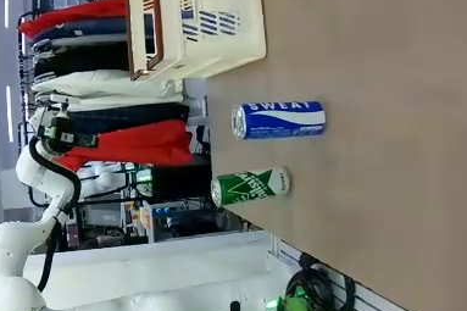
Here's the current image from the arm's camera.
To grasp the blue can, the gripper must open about 1.9 in.
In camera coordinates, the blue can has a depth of 23.7 in.
